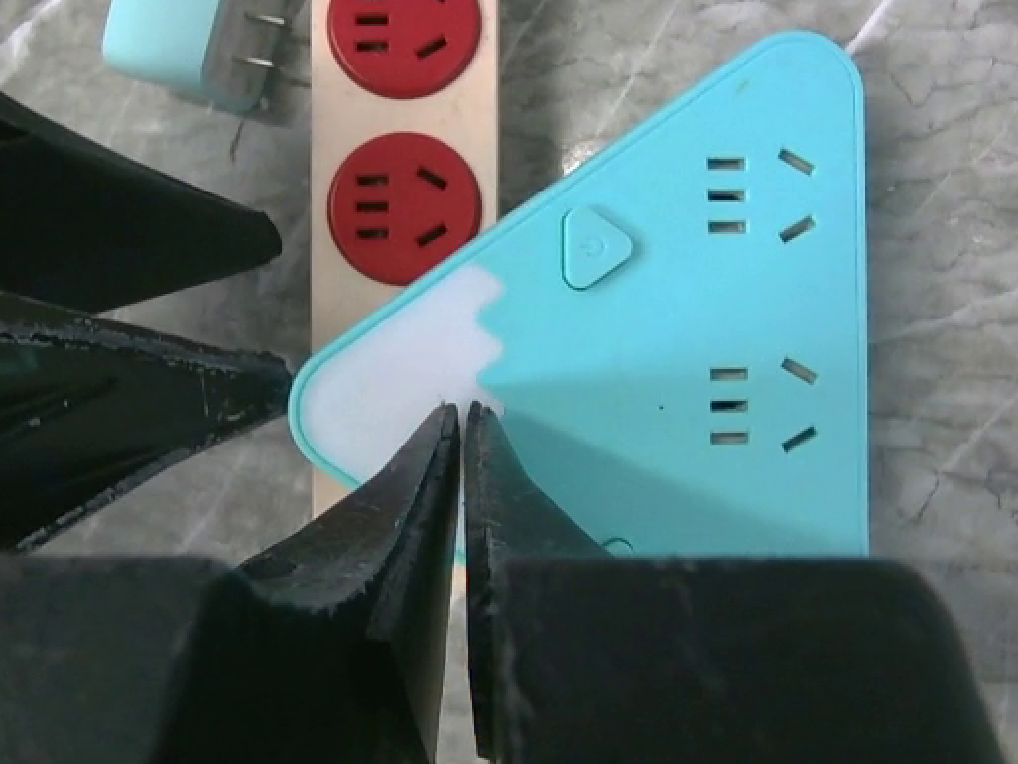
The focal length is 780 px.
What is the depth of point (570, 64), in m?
0.208
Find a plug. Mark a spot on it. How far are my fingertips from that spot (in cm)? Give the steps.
Where the fingertips would meet: pixel (461, 428), depth ≈ 14.9 cm
Plug: pixel (193, 28), depth ≈ 22.3 cm
Ahead = object depth − fingertip depth = 22.3 − 14.9 = 7.4 cm
Right of the fingertips ≈ -8.0 cm
Down from the fingertips ≈ -10.5 cm
Total distance = √(ahead² + right² + down²) = √(7.4² + (-8.0)² + (-10.5)²) = 15.1 cm
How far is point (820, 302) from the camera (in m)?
0.153
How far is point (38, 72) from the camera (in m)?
0.288
